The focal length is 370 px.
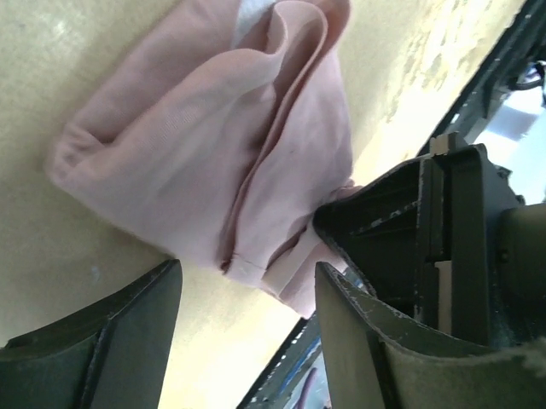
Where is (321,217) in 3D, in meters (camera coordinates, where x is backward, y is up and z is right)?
(-0.202, -0.007, 0.026)

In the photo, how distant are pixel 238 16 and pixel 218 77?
0.02 metres

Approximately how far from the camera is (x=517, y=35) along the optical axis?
34.1 centimetres

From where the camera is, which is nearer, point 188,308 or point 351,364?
point 351,364

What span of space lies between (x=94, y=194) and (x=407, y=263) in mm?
124

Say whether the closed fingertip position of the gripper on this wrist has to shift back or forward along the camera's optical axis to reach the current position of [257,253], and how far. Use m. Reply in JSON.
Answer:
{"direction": "forward", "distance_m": 0.034}

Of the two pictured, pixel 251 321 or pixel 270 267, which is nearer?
pixel 270 267

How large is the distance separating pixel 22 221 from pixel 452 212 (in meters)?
0.13

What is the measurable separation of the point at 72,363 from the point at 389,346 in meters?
0.06

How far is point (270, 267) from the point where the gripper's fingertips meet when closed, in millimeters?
52

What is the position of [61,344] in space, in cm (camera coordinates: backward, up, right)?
(-6.7, -2.6, -3.9)

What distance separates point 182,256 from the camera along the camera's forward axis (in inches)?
5.89

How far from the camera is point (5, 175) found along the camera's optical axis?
8.4cm

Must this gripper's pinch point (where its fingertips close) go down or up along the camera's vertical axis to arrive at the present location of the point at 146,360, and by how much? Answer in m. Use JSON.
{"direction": "down", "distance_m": 0.019}

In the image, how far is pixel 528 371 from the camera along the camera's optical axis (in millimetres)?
34

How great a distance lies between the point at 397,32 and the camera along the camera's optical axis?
18.6 cm

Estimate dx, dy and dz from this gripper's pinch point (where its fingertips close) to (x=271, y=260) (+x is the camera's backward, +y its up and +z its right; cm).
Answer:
(-5.0, -0.5, 1.0)

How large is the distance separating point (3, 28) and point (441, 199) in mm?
138

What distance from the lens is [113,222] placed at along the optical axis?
113mm

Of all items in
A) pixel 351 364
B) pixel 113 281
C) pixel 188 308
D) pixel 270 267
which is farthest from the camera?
pixel 270 267

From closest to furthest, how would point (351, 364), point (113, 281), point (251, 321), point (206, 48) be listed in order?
1. point (351, 364)
2. point (206, 48)
3. point (113, 281)
4. point (251, 321)

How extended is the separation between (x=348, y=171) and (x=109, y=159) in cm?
13.7

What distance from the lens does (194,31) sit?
0.331 ft

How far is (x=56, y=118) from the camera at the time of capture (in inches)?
3.36

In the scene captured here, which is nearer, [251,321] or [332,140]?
[332,140]

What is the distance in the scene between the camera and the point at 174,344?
18.7 cm

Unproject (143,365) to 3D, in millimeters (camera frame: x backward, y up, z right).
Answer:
(-100, -44, -36)
